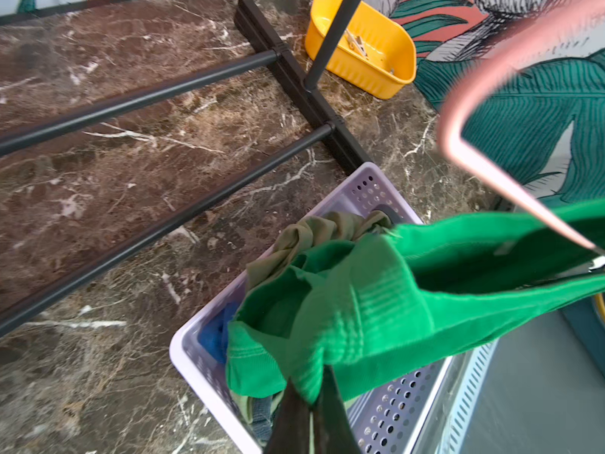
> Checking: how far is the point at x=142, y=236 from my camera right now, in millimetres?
Looks like 289 millimetres.
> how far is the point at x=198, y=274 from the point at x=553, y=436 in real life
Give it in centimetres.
roughly 67.4 centimetres
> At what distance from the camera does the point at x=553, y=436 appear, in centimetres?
Maybe 46.3 centimetres.
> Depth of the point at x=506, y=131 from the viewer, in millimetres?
Roughly 624 millimetres from the viewpoint.
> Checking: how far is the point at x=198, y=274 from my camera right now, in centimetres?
Estimated at 33.0 centimetres.
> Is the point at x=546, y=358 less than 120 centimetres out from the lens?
Yes.
